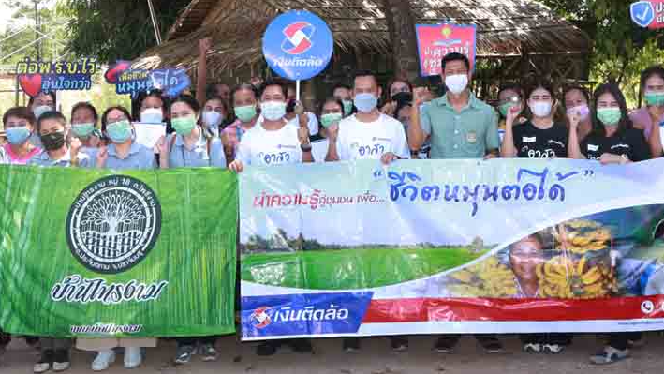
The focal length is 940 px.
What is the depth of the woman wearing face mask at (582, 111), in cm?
654.7
